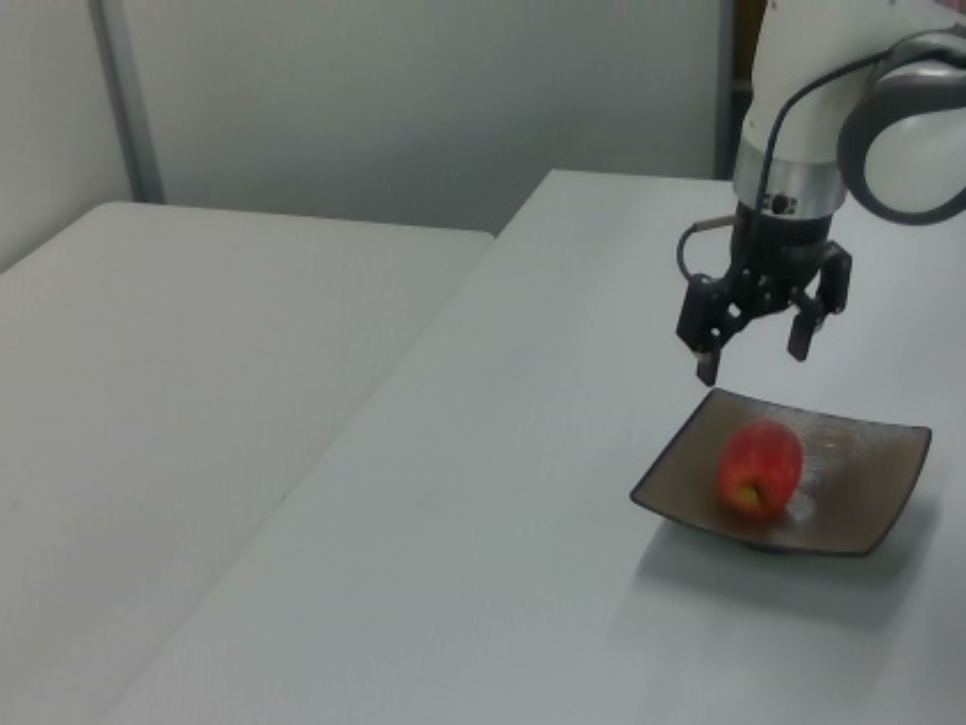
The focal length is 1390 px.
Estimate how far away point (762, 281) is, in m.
1.12
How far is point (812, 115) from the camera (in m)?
0.99
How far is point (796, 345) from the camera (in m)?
1.21
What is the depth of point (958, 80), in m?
0.89
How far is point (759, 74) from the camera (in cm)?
100.3
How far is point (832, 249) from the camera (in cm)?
115.1
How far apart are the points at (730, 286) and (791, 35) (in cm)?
21.3
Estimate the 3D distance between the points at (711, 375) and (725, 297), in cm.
6.6
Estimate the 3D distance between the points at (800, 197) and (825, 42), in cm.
11.9
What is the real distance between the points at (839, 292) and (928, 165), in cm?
27.3
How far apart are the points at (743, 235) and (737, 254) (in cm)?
1.9
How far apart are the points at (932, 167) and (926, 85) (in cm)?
5.2
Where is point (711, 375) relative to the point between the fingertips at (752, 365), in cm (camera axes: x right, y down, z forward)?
-4.1, 1.2, -3.0
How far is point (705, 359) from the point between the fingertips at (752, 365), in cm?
6.3
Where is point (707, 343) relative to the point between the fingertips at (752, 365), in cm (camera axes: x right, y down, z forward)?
-4.8, -1.2, -5.3
